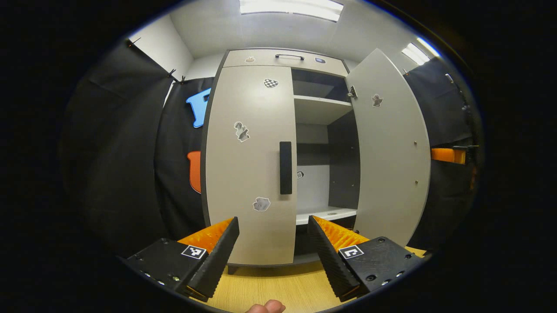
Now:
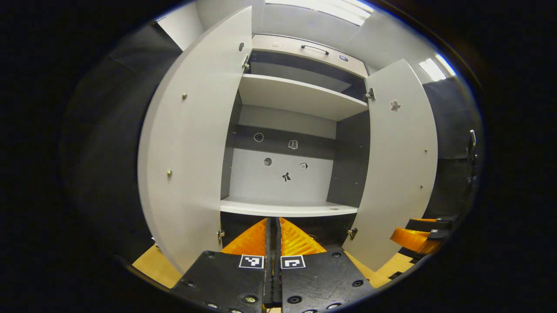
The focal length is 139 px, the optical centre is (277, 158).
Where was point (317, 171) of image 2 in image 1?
[314, 178]
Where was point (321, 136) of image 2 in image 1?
[313, 142]
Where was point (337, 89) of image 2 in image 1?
[319, 93]
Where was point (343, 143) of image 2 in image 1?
[336, 146]
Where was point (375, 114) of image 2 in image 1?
[360, 112]
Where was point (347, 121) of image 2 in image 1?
[336, 124]
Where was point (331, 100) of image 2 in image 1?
[314, 107]
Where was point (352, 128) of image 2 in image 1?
[342, 129]
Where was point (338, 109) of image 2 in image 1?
[324, 114]
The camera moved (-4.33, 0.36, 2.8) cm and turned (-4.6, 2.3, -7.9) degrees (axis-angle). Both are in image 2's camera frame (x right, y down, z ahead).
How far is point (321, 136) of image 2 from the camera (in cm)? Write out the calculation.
Same point in image 1: (313, 142)
Lens distortion: small
With the camera's turn undone = (313, 142) rotated by (4.6, -2.3, 7.9) degrees = (310, 136)
Disparity in x = 310 - 321 = -11 px
Pixels from centre = 310 - 277 = 33 px
Depth = (focal length * move right - pixels from centre * move ahead) / disparity = (139 * (-4.33) - 33 * 2.8) / (-11) = (-601.87 - 92.4) / (-11) = -694.27 / (-11) = 63.1 cm
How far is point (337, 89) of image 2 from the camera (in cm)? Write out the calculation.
Same point in image 1: (319, 93)
Lens distortion: too large to triangulate
Depth: about 53.6 cm
